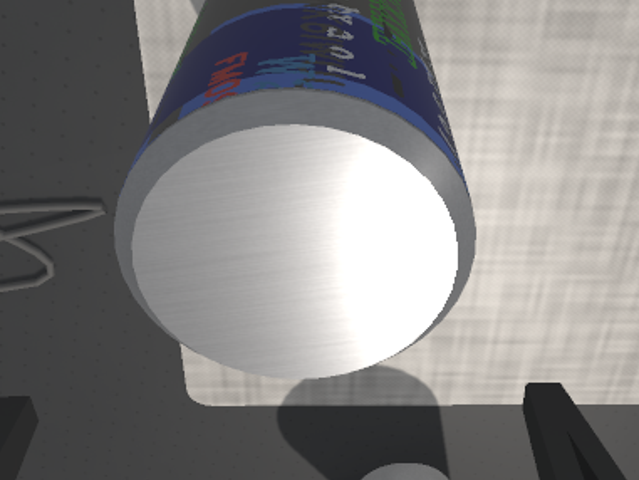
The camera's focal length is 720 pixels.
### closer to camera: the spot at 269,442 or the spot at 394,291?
the spot at 394,291

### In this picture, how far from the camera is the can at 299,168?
about 0.119 meters

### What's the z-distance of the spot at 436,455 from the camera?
about 0.362 meters

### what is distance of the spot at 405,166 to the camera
about 0.118 meters

